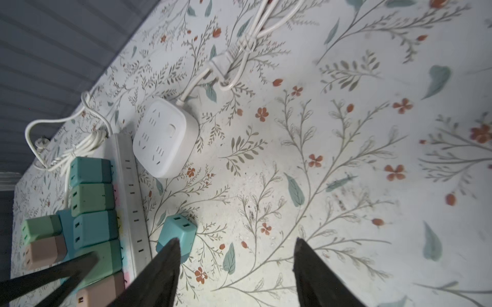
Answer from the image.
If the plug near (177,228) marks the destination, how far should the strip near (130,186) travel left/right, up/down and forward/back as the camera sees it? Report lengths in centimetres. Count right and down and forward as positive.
[10.2, 3.6, -6.9]
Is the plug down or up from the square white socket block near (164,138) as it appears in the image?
down
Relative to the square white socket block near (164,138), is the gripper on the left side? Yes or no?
no
